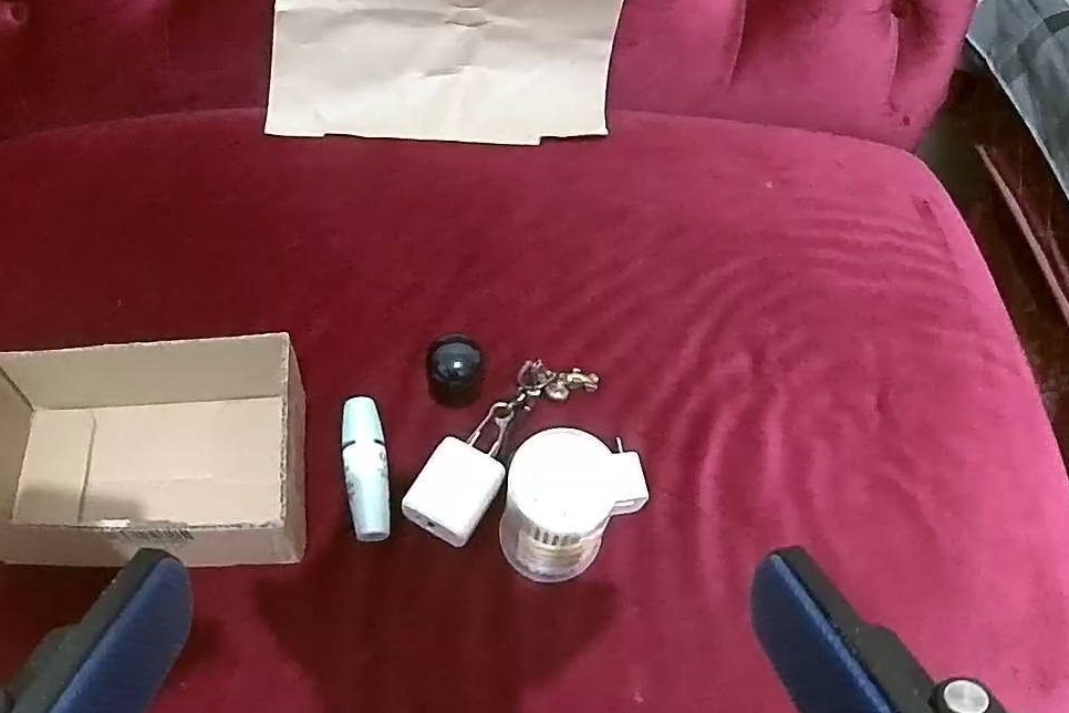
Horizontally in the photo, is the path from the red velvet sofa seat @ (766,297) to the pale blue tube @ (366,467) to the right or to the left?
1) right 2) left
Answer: 2
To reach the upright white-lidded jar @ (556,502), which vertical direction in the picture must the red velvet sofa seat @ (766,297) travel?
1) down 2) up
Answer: 1
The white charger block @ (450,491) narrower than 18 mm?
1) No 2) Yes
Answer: 1
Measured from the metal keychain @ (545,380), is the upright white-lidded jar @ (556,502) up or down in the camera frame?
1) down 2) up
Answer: 1
